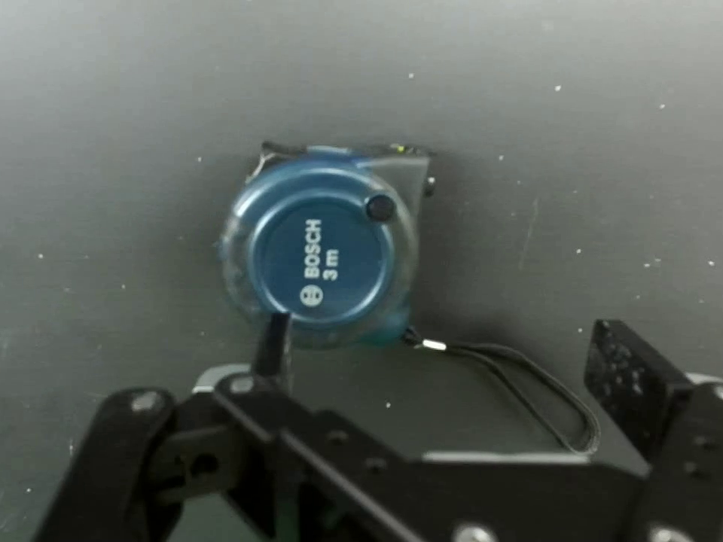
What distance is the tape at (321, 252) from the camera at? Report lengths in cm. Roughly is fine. ~16 centimeters
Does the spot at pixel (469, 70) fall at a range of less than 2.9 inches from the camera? No
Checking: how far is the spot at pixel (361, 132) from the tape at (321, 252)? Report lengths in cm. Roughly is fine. ~5 centimeters
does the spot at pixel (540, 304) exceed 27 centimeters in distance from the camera No
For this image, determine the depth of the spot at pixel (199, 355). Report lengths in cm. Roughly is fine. ~21 centimeters
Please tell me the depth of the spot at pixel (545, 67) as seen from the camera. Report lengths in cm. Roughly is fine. ~18 centimeters
